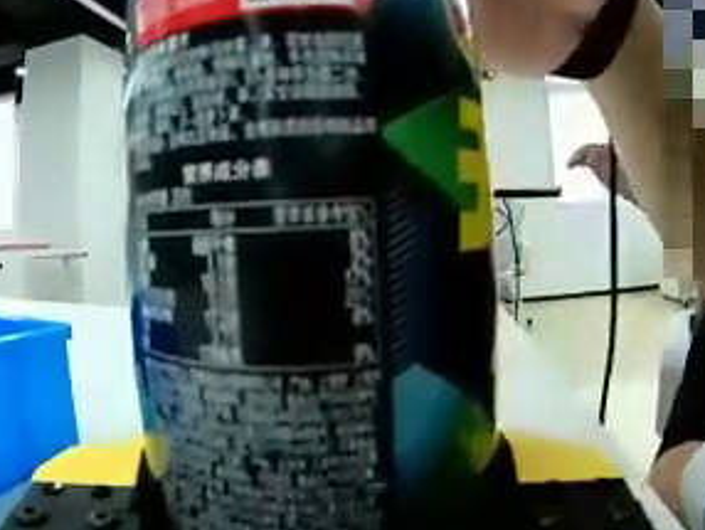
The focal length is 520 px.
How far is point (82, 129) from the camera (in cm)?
398.7
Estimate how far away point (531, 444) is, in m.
0.090
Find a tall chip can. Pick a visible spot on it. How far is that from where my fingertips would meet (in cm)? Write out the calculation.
Where the fingertips would meet: at (318, 391), depth: about 12.4 cm
Tall chip can: at (311, 220), depth: about 6.5 cm
Forward = object depth - fingertip depth = 6.5 - 12.4 = -5.9 cm
Right of the fingertips: about 0.0 cm
Down from the fingertips: about -4.7 cm
Straight-line distance = sqrt(forward^2 + right^2 + down^2) = sqrt((-5.9)^2 + 0.0^2 + (-4.7)^2) = 7.5 cm
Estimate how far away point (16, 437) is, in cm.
19.7
